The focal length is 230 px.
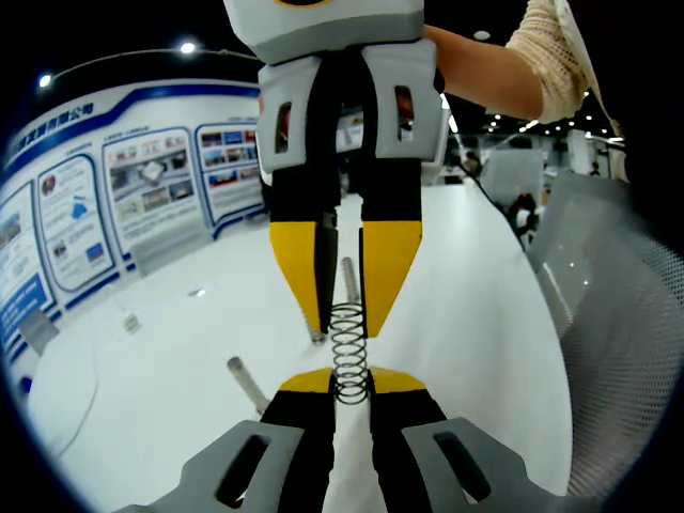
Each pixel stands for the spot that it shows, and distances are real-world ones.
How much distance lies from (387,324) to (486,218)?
494 millimetres

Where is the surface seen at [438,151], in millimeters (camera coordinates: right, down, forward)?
(33, -39, 69)

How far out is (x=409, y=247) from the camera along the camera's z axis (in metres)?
0.073

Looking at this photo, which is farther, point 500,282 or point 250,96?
point 250,96

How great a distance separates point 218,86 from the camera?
168.5 cm

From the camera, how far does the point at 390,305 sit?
0.079 metres

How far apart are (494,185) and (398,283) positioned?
168.5cm

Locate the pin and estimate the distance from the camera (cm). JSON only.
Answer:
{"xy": [248, 383], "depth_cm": 13.1}

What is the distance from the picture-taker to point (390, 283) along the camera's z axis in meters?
0.077

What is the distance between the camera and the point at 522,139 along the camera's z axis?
9.732ft

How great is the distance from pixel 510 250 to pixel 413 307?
0.800ft

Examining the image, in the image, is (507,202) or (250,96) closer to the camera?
(507,202)

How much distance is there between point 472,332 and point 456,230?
1.176 feet

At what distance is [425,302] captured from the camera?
0.837ft

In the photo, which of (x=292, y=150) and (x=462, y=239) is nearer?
(x=292, y=150)

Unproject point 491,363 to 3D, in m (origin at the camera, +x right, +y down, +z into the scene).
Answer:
(0.122, 0.086, 0.149)

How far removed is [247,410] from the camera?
147 mm

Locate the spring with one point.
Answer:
(348, 347)

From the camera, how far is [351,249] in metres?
0.481
